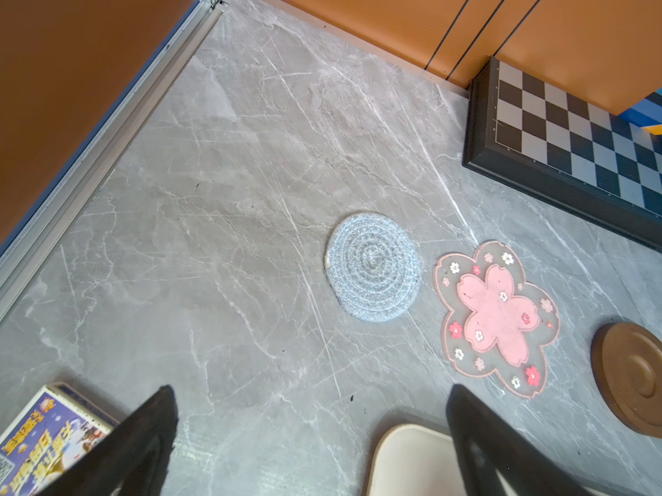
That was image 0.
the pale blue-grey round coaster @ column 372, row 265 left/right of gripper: Right.
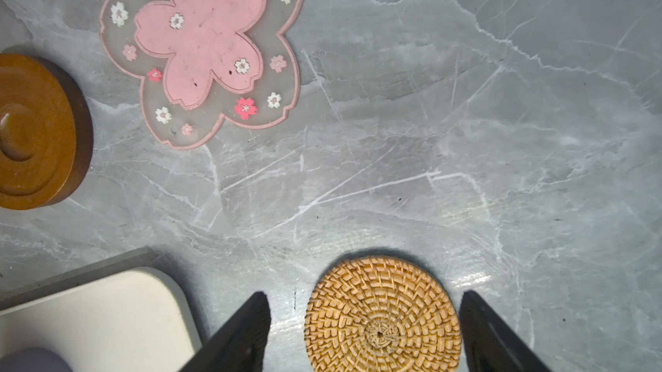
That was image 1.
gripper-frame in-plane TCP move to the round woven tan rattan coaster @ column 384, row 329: 1.5 cm right, 9.1 cm down.
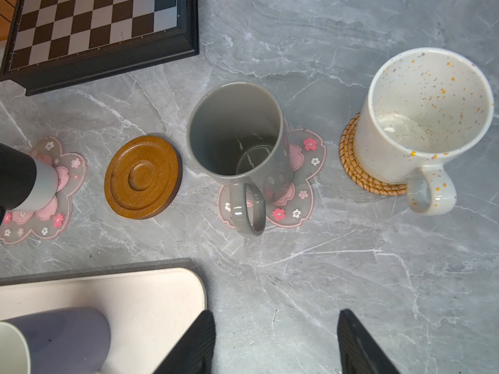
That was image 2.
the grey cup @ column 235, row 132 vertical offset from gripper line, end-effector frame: 2.7 cm up.
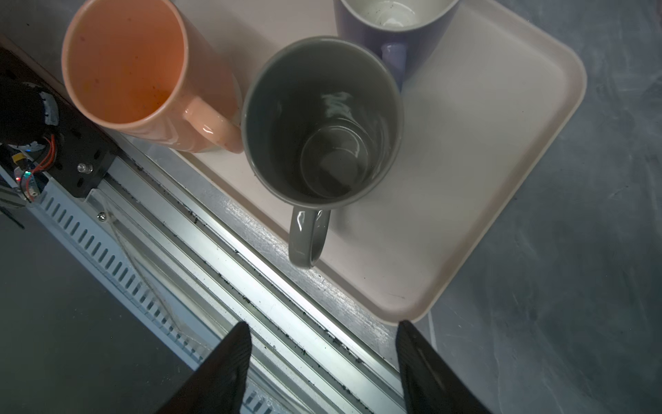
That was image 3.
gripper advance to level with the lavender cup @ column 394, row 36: 10.4 cm.
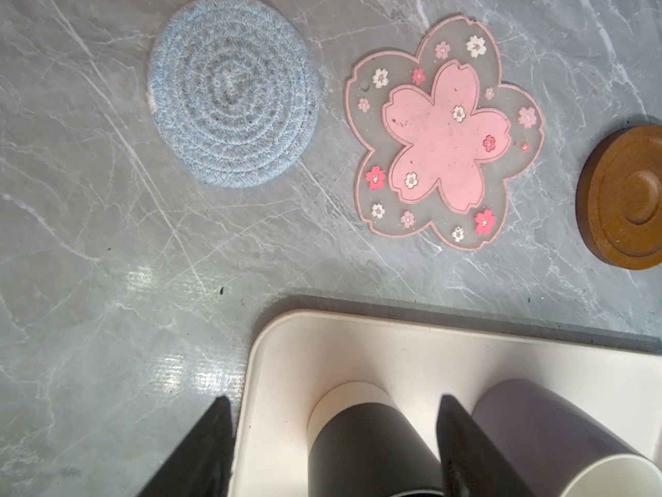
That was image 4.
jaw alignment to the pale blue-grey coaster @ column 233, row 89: 6.1 cm left, 5.6 cm up.
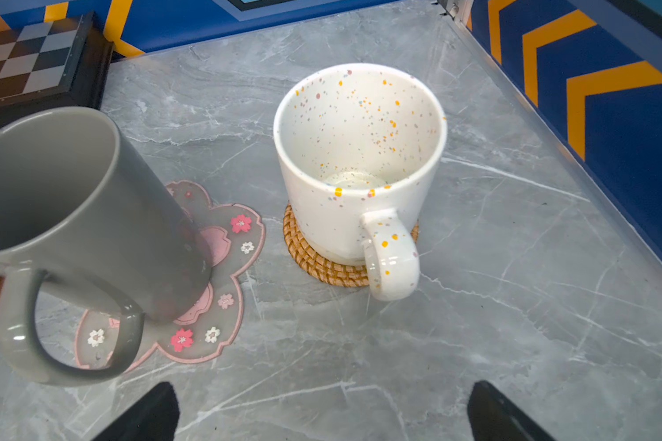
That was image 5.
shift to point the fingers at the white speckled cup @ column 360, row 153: 3.2 cm right, 3.1 cm up.
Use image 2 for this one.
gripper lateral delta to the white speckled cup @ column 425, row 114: 16.3 cm right.
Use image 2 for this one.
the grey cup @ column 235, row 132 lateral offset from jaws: 3.9 cm left.
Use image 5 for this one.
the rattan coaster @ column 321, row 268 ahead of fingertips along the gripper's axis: 12.2 cm.
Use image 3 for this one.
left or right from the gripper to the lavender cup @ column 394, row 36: Right.
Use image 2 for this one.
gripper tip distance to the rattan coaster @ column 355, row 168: 21.5 cm.
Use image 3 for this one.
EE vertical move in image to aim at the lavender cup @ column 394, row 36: Up.
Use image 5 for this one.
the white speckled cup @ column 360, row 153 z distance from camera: 23.0 cm.
